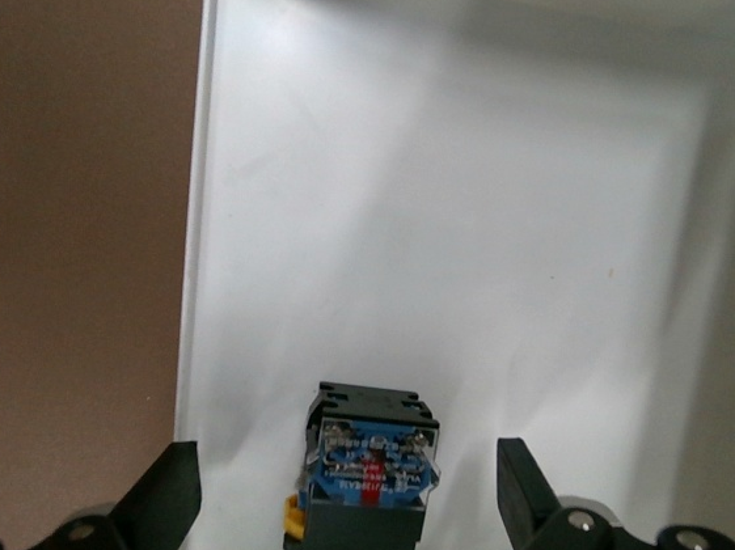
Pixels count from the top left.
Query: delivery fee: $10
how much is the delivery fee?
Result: the delivery fee is $10.
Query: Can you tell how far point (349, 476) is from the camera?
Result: 13.9 cm
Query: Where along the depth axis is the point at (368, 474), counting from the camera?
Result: 13.9 cm
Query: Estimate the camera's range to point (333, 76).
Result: 15.0 cm
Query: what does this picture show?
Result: a small black electrical-looking part with a clear window over blue insides sits on a white surface between two black gripper fingers.
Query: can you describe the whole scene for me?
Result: a white tray-like surface with a raised edge fills most of the view, with a plain brown area to its left. near the bottom there's a dark boxy part with a see-through cover, blue insides, a red stripe and a yellow bit on its side. two black gripper fingers poke in from the bottom corners, and soft shadows fall across the white surface.
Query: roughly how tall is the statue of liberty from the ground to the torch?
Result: about 93 meters
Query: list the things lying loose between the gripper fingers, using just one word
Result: component
